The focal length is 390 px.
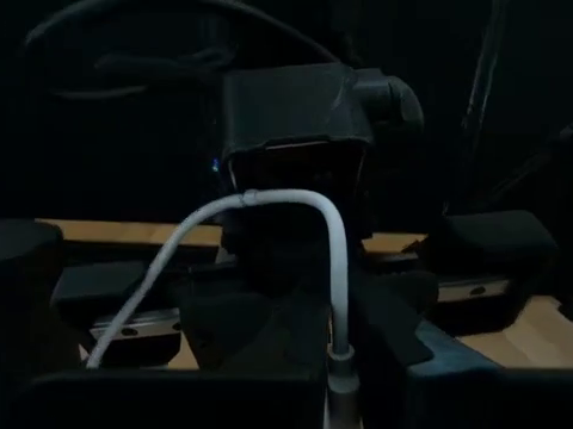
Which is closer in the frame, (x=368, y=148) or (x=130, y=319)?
(x=368, y=148)

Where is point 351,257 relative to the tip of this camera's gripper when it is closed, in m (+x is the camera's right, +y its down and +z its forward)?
(0.014, -0.002, 0.048)

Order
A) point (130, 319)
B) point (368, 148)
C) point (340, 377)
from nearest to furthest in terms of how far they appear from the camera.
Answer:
point (340, 377) < point (368, 148) < point (130, 319)

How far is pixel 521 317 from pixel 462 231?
0.345m

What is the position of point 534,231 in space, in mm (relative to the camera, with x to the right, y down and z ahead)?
(101, 7, 155)

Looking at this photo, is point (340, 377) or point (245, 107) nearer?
point (340, 377)

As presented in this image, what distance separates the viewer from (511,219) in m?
0.161

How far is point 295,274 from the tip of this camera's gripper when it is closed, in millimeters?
43

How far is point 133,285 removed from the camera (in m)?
0.156

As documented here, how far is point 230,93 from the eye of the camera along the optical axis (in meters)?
0.134

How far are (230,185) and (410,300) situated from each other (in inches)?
3.01

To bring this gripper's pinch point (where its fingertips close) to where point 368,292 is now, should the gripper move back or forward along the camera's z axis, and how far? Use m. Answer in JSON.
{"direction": "back", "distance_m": 0.023}

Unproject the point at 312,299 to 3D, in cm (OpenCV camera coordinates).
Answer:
(0.6, 1.8, 8.3)

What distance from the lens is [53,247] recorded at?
22.2 cm

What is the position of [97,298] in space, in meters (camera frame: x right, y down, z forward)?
(-0.073, 0.033, 0.150)

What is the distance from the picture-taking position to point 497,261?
0.498 ft

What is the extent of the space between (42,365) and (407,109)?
25.1 centimetres

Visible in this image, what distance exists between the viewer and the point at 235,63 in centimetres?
16.8

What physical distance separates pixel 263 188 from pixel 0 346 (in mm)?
193

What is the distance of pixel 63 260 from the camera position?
235 millimetres

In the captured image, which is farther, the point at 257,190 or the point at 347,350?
the point at 257,190

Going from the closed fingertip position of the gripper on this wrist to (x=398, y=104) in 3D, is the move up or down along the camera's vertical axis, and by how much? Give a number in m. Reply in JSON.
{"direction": "up", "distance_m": 0.061}

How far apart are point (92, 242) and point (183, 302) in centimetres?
42.7

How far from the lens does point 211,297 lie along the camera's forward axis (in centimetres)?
14.3

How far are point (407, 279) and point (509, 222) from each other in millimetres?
55

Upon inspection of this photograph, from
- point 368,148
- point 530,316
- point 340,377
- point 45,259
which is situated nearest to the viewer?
point 340,377

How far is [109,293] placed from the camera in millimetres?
151
